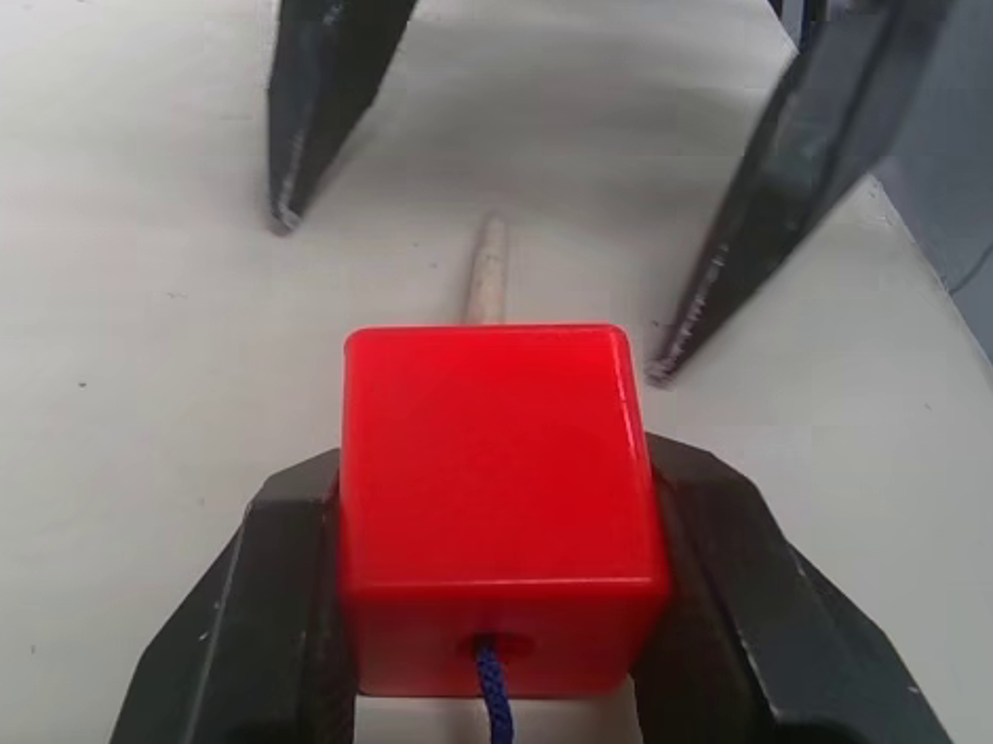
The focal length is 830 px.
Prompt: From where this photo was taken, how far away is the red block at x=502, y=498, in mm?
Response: 76mm

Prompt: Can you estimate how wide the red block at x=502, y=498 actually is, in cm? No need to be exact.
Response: 3cm

